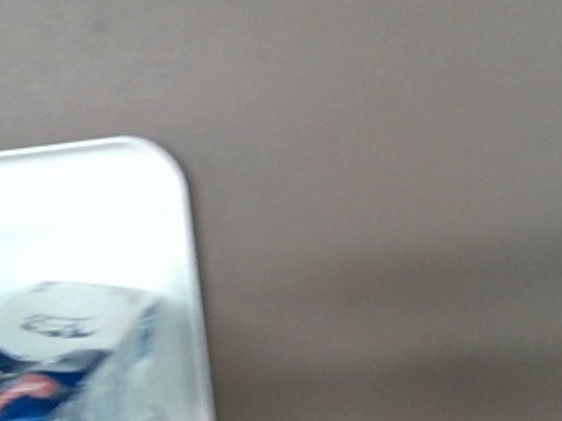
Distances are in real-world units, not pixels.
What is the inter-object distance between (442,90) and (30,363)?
0.845 ft

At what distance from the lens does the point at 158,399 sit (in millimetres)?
405

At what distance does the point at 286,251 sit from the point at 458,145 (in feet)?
0.363

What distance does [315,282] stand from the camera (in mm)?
407

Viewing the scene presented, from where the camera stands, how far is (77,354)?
28.3 centimetres

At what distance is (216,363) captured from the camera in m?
0.411

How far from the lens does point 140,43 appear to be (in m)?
0.393

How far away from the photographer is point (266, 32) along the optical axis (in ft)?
1.289

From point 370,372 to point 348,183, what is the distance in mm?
110

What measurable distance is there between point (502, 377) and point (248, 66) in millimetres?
228

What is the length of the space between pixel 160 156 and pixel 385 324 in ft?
0.522

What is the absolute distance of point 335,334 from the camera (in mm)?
409

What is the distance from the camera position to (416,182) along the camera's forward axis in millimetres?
401

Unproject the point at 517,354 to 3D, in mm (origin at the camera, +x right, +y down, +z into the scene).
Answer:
(134, 82, 411)

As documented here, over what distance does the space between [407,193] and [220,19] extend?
140 mm

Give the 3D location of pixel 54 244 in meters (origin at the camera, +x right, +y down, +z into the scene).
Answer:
(-0.132, 0.020, 0.401)

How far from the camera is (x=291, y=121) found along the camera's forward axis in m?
0.398

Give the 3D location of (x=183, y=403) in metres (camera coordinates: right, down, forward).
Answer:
(-0.057, 0.113, 0.405)
